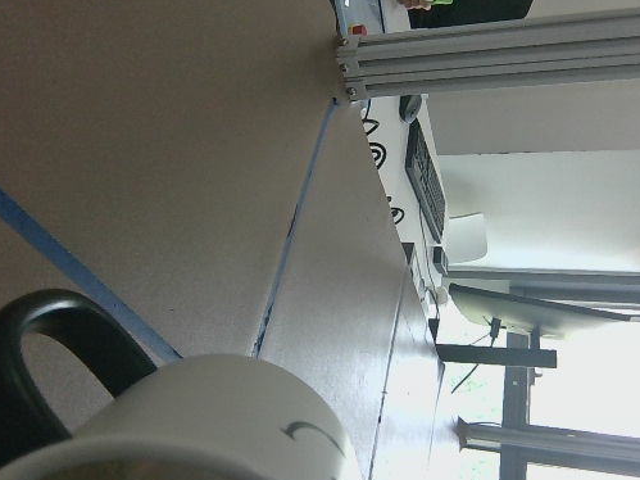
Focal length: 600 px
- Please report how much more distance separates the camera from point (422, 433) than from point (496, 81).
(a) 19 inches
(b) 87 inches
(c) 40 inches
(d) 190 inches
- a
- Out of point (198, 105) and point (418, 207), which one is the farther away?
(a) point (418, 207)
(b) point (198, 105)
- a
- From where this photo was taken, how far away is point (208, 476)?
(a) 3 inches
(b) 7 inches
- b
- depth from camera for point (148, 112)
(a) 14 inches
(b) 51 inches
(c) 26 inches
- a
- What depth would a depth sensor at the camera report for point (86, 256)?
(a) 17 inches
(b) 25 inches
(c) 12 inches
- c
- Not the pixel distance, the real one: how far is point (198, 105) from point (148, 112)?
(a) 6 inches
(b) 3 inches
(c) 2 inches
- c
